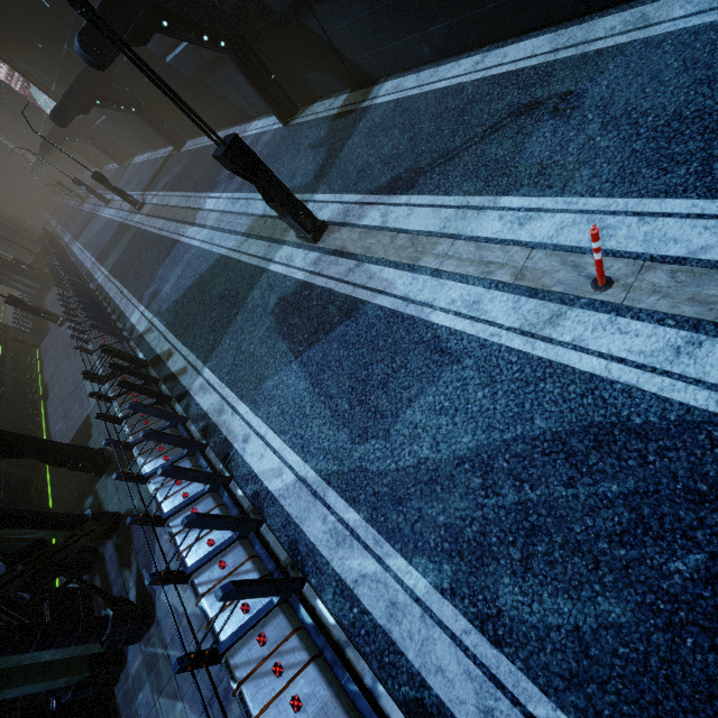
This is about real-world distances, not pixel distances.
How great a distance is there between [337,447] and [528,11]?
8.29 m

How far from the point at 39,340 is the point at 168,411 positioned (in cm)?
1880

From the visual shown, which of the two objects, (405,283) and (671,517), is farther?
(405,283)

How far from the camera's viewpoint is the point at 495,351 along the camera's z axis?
4.52 meters

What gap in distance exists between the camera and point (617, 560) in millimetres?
3090

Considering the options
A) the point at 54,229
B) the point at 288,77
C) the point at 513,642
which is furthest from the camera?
the point at 54,229

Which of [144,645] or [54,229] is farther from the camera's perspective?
[54,229]

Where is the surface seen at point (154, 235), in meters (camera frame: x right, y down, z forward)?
(-9.29, -5.63, 16.30)

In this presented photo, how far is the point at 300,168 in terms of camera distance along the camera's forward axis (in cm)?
1014

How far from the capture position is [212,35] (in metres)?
10.1

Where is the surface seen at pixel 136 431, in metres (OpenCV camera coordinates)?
(-4.86, 1.58, 7.84)

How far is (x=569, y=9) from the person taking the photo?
607cm

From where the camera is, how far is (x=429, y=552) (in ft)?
13.1

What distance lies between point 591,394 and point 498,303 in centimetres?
163

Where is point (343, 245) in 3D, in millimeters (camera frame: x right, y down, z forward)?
(-309, -2326, 7332)

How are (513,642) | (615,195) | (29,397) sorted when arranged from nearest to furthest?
(513,642), (615,195), (29,397)

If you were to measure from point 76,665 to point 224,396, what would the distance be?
15.5 ft

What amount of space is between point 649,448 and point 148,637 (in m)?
7.72

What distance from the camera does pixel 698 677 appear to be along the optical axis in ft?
8.52

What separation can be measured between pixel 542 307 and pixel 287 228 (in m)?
6.70

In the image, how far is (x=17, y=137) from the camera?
61000 millimetres

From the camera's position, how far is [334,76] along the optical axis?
1027cm

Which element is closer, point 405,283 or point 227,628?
point 227,628
